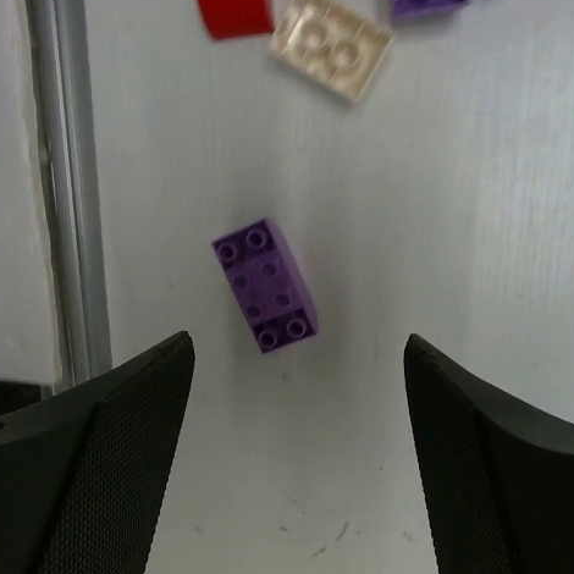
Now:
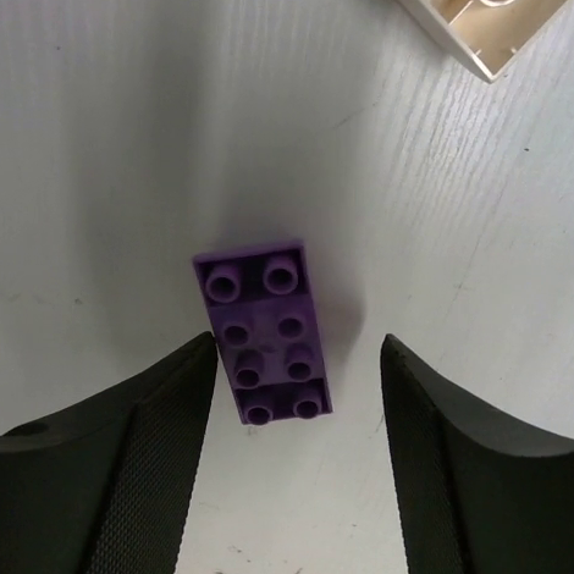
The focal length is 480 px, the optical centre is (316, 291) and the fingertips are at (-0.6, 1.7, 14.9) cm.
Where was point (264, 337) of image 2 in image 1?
[256, 279]
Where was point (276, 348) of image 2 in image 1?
[264, 286]
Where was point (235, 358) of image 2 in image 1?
[243, 298]
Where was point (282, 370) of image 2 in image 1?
[272, 302]
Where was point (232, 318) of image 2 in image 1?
[236, 271]
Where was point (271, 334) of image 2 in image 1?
[259, 276]
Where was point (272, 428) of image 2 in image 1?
[298, 363]
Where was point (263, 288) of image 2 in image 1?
[248, 247]
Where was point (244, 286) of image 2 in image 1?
[240, 251]
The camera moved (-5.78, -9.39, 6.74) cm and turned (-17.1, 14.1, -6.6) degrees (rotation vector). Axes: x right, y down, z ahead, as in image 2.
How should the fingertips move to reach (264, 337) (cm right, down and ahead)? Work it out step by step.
In image 1: (256, 279)
Lens distortion: small
Without the rotation = (256, 279) rotated by (17.1, -14.1, 6.6) degrees = (132, 108)
Shift in y = 108 - 337 = -229 px
Pixels from centre = 108 - 291 = -183 px
Depth = (focal length · move down - pixels from centre · move ahead) / shift = (480 · (-9.39) - (-183) · 6.74) / (-229) = (-4507.2 - (-1233.42)) / (-229) = -3273.78 / (-229) = 14.3 cm
Right of the camera = (x - centre x) · depth / focal length = (264 - 316) · 14.3 / 480 = -1.5 cm
Down from the camera = (y - centre y) · depth / focal length = (337 - 291) · 14.3 / 480 = 1.4 cm
From the fingertips = (right, down, depth) - fingertips = (-1.5, 1.4, 14.3) - (-0.6, 1.7, 14.9) = (-0.9, -0.3, -0.6) cm
If I closed now, would that point be between the fingertips? yes
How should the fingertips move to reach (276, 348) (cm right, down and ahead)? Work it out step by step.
In image 1: (264, 286)
Lens distortion: small
Without the rotation = (264, 286) rotated by (17.1, -14.1, 6.6) degrees = (142, 118)
Shift in y = 118 - 348 = -230 px
Pixels from centre = 118 - 291 = -173 px
Depth = (focal length · move down - pixels from centre · move ahead) / shift = (480 · (-9.39) - (-173) · 6.74) / (-230) = (-4507.2 - (-1166.02)) / (-230) = -3341.18 / (-230) = 14.5 cm
Right of the camera = (x - centre x) · depth / focal length = (276 - 316) · 14.5 / 480 = -1.2 cm
Down from the camera = (y - centre y) · depth / focal length = (348 - 291) · 14.5 / 480 = 1.7 cm
From the fingertips = (right, down, depth) - fingertips = (-1.2, 1.7, 14.5) - (-0.6, 1.7, 14.9) = (-0.6, 0.0, -0.4) cm
If I closed now, would that point be between the fingertips? yes
